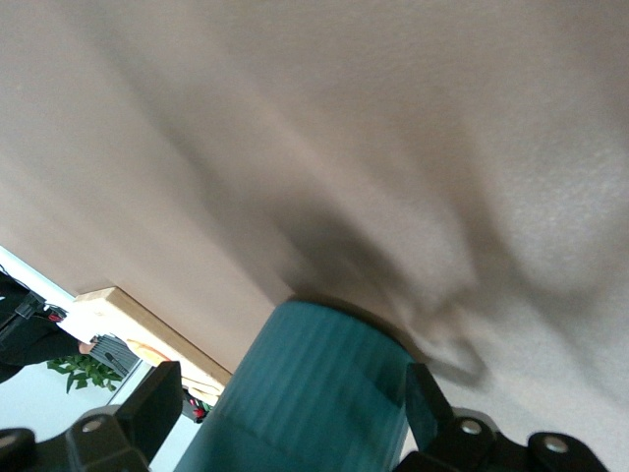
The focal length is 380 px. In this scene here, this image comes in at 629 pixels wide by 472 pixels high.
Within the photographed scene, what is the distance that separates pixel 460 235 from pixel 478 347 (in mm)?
58

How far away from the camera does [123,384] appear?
2.062ft

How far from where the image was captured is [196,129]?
0.119m

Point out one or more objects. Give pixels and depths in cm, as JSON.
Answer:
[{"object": "ribbed cup", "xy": [314, 392], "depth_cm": 13.6}]

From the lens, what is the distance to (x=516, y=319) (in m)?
0.113

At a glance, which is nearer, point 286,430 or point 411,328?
point 286,430

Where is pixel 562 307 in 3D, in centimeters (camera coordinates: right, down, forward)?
(6.5, 1.8, 10.0)

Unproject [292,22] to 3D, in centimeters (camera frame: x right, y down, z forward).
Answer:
(-0.5, -4.4, 7.7)

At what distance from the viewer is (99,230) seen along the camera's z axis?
258 mm

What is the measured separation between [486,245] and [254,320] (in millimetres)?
171

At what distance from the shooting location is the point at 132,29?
10.0cm

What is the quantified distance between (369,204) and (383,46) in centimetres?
4.4

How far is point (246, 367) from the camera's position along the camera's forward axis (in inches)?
6.10

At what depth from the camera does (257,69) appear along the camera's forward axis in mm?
90

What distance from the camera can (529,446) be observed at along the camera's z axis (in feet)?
0.321

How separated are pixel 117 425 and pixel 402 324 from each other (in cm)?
10.1

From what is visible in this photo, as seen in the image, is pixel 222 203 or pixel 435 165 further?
pixel 222 203
